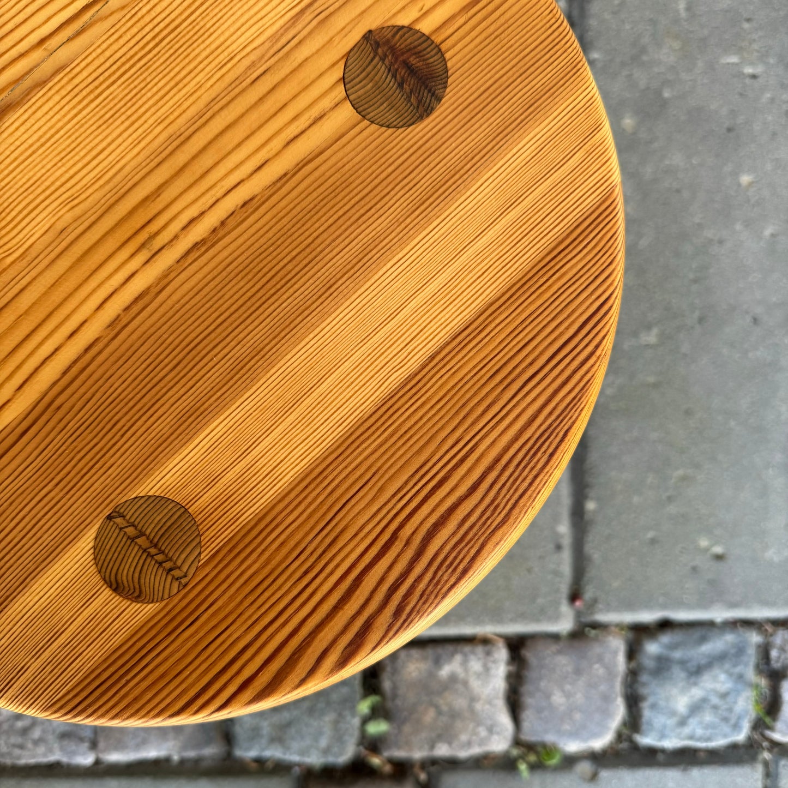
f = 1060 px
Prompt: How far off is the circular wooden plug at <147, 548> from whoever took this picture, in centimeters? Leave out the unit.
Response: 34.2

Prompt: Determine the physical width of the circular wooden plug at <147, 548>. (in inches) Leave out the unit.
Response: 1.4

